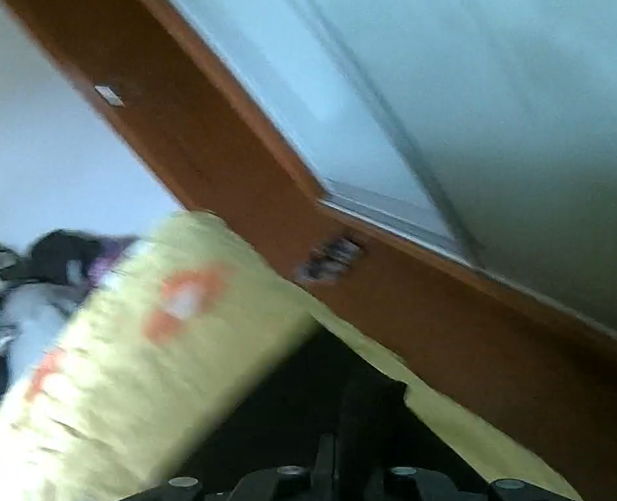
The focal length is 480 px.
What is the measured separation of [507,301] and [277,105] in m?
0.793

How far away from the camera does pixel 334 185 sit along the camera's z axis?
4.738ft

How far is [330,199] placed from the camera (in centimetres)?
153.4

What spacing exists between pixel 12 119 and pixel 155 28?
0.871m

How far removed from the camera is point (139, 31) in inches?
90.16

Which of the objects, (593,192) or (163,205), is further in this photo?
(163,205)

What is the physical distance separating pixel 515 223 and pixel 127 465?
57.8 centimetres

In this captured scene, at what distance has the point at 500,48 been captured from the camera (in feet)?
1.363

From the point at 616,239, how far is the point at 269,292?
37.5 cm

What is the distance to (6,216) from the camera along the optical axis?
2.261 m

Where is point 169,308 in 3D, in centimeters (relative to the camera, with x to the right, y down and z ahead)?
(-12.1, 4.8, 41.5)

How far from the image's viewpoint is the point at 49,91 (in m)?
2.234

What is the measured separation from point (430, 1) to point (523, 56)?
0.386ft

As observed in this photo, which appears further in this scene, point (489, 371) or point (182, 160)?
point (182, 160)

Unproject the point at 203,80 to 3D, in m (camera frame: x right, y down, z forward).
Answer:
(-0.560, -0.913, 2.476)

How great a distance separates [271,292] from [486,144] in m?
0.379

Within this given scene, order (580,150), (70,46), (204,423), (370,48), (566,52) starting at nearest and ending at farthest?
(204,423) → (566,52) → (580,150) → (370,48) → (70,46)

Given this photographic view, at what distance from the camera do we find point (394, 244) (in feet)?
4.091

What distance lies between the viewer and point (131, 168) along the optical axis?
2480 mm

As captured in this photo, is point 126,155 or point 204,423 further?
point 126,155

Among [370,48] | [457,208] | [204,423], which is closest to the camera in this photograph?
[204,423]

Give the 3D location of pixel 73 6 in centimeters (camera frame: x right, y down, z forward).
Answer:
(-121.0, -130.3, 211.9)

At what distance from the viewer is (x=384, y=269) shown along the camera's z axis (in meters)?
1.244
